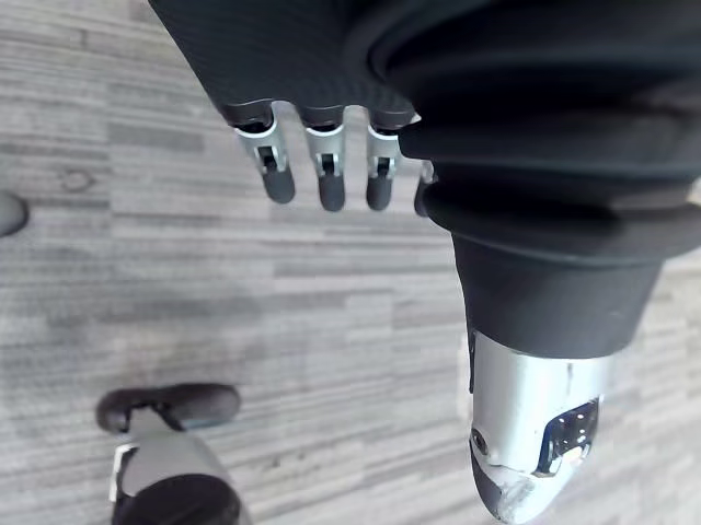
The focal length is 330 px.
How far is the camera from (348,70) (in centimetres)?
8.9

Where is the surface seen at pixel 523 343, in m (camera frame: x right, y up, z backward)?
(0.036, -0.016, -0.074)

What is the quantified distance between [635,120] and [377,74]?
6.0cm

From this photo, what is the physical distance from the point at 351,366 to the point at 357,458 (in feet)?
0.595

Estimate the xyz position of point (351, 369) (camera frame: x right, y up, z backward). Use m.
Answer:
(-0.018, -0.183, -0.617)

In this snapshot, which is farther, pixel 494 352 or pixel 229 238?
pixel 229 238

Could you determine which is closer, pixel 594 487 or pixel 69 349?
pixel 69 349

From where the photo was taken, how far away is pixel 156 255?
1.621 ft

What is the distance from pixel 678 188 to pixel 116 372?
2.014ft

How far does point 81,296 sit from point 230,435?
0.307 meters

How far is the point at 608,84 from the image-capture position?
0.069m

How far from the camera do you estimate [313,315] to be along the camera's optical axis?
58.7 cm

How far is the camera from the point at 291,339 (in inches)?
22.58

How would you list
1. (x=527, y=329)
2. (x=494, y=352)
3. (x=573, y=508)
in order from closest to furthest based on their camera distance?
(x=527, y=329), (x=494, y=352), (x=573, y=508)

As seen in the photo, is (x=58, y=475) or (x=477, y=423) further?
(x=58, y=475)

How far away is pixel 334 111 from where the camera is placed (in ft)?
0.464

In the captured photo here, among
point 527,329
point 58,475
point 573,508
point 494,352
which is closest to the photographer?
point 527,329

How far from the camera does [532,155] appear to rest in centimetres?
7.5

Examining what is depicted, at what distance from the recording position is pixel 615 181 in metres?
0.074

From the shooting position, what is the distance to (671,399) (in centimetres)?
113.8

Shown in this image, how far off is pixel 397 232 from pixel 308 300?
218mm

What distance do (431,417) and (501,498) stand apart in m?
0.591

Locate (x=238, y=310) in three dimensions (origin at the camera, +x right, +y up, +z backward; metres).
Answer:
(-0.202, -0.062, -0.540)
